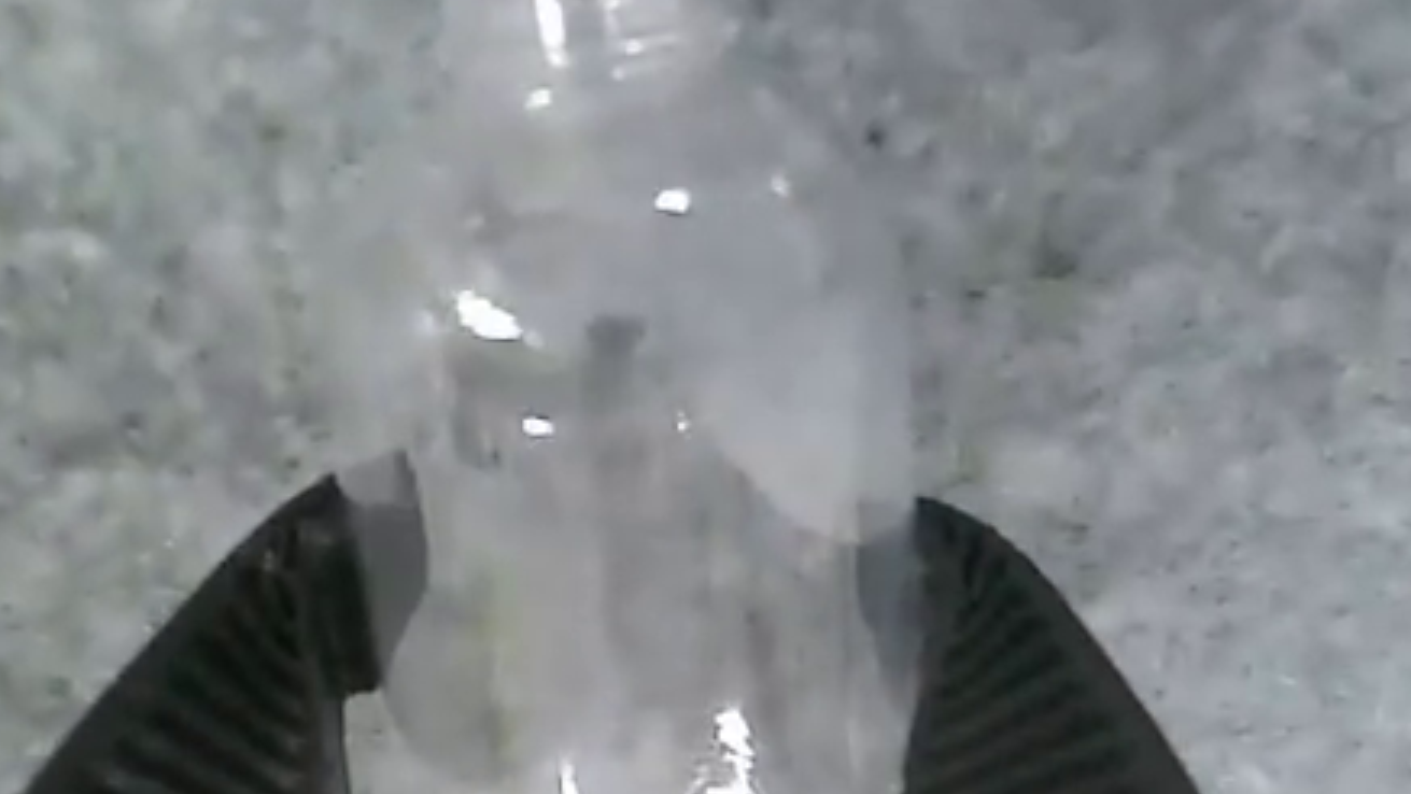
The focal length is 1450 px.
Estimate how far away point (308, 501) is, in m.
0.124
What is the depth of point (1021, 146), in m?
0.125
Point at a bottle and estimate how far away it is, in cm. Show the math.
Pixel: (673, 476)
Endpoints: (408, 453), (908, 453)
Size in the image = 908 - 408 = 500 px
True size ~ 4.3 cm
Depth = focal length * true size / size in the image = 1450 * 4.3 / 500 = 12.5 cm
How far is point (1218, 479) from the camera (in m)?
0.137
